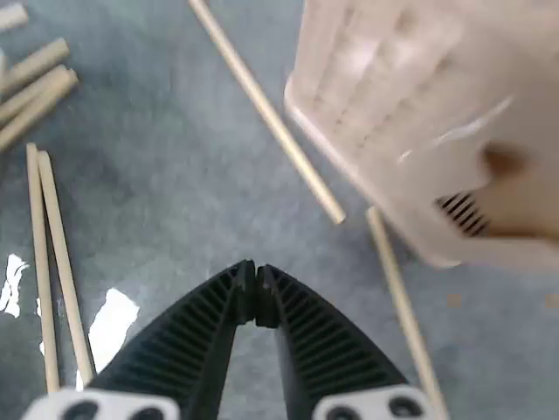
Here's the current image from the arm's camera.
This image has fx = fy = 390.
the chopstick at (x=266, y=115) depth value: 0.227m.
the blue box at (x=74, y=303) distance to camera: Can't see any blue box.
depth of the basket at (x=419, y=122): 0.128m.
